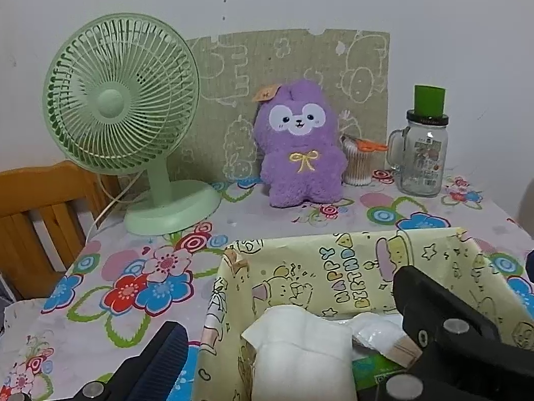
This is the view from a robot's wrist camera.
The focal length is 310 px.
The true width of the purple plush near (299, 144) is 5.3 inches.
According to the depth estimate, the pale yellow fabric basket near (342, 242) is 9.1 inches from the camera.
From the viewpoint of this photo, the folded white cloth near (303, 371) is 7.1 inches away.
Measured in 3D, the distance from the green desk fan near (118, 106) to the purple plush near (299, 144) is 10.4 inches.
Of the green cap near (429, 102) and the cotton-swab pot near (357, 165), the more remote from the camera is the cotton-swab pot.
